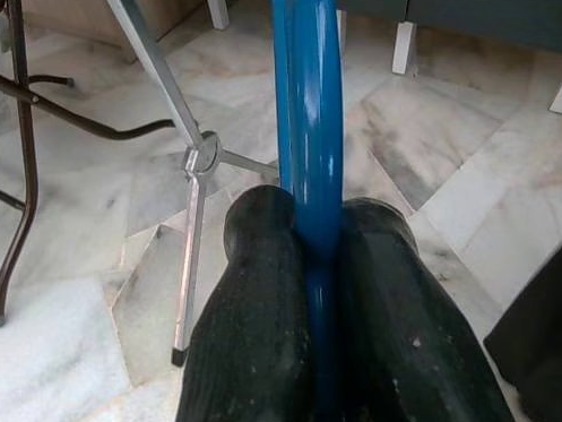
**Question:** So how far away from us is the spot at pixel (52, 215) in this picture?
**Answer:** 1.007 metres

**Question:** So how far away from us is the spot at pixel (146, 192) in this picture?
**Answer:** 1.021 metres

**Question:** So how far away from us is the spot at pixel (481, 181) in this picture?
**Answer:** 0.964 metres

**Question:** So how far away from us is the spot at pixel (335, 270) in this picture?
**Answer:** 0.080 metres

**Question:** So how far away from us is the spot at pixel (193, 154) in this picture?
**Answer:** 0.673 metres

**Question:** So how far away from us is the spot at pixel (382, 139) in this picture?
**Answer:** 1.055 metres

